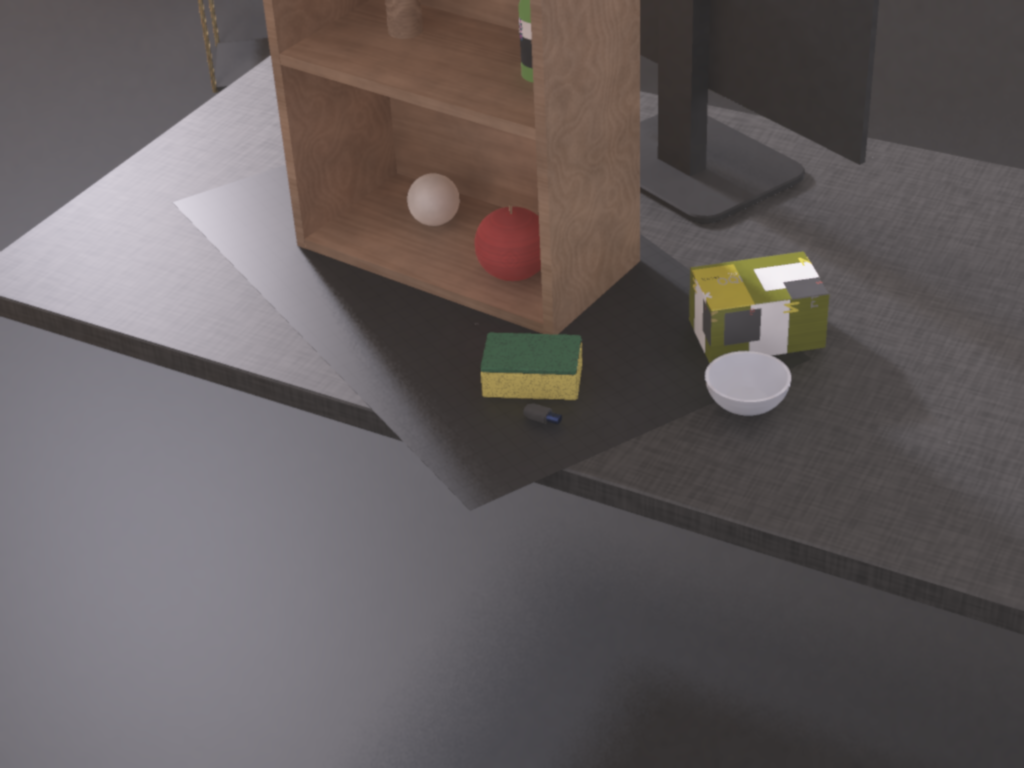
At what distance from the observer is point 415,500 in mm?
2543

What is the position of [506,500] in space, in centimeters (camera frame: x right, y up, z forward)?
(-0.8, -16.8, 253.4)

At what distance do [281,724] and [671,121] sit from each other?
0.892 m

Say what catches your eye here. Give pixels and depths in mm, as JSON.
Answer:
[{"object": "ball", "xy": [433, 199], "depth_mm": 1890}, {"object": "box", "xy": [759, 306], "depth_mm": 1689}]

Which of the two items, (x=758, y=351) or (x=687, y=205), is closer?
(x=758, y=351)

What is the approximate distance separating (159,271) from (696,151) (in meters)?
0.611

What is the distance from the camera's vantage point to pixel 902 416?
1.643 meters

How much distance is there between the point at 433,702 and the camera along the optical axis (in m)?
2.226

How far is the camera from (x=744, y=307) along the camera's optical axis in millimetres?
1687

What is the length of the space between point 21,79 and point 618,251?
2.244 meters

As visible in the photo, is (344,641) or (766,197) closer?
(766,197)

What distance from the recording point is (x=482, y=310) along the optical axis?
5.942 feet

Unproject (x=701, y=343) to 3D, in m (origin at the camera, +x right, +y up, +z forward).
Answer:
(0.188, 0.040, 1.744)

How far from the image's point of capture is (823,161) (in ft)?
6.653

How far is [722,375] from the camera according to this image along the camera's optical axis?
5.510 feet

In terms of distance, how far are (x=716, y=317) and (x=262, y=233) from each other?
1.819ft

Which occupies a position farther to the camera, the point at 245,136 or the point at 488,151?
the point at 245,136

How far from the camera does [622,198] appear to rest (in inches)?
70.77
